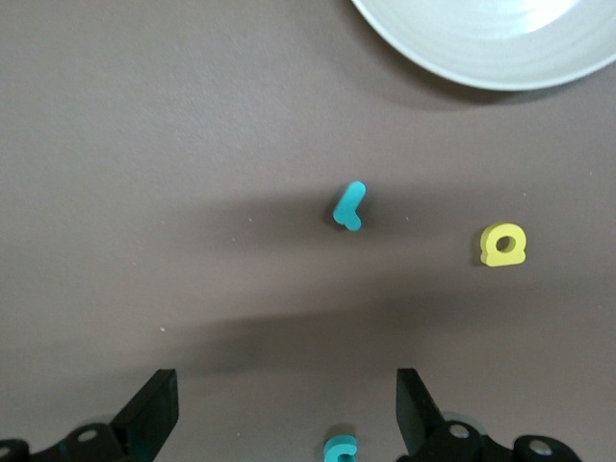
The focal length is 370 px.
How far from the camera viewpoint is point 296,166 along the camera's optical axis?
0.21 metres

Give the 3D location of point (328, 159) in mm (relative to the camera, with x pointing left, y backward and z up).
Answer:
(-10, -210, 43)

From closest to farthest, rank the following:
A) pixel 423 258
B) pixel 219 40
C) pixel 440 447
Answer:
pixel 440 447 → pixel 219 40 → pixel 423 258

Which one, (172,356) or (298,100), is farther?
(172,356)

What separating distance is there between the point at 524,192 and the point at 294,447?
217 millimetres

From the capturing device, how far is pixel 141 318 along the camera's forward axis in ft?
0.73

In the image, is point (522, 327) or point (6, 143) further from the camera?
point (522, 327)

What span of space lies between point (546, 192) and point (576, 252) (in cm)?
4.5

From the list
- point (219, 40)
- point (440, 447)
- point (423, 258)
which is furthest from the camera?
point (423, 258)

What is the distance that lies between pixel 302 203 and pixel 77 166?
125mm

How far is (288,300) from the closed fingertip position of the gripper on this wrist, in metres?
0.07

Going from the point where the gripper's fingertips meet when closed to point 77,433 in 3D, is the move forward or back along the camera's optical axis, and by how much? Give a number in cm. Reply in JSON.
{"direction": "back", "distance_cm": 6.1}

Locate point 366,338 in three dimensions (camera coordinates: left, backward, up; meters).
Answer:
(-0.034, -0.233, -0.064)

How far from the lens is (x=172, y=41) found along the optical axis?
0.634 ft

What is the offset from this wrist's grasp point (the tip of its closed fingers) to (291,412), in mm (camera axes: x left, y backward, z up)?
(3, -76, -52)

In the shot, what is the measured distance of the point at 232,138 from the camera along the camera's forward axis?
8.05 inches

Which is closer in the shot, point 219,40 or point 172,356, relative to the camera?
point 219,40

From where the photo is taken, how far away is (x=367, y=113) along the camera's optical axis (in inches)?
8.10

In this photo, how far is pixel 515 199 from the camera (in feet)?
0.72

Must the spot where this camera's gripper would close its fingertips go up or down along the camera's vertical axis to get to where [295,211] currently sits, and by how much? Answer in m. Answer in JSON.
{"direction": "up", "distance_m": 0.076}

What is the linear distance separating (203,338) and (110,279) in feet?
0.21

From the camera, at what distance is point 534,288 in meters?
0.23

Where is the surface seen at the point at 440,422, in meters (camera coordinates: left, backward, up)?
(-0.039, -0.112, -0.057)

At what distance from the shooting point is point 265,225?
21.5 cm

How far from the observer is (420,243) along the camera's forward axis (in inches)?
8.75

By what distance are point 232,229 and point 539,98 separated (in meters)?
0.19

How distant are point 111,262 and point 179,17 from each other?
0.455 feet
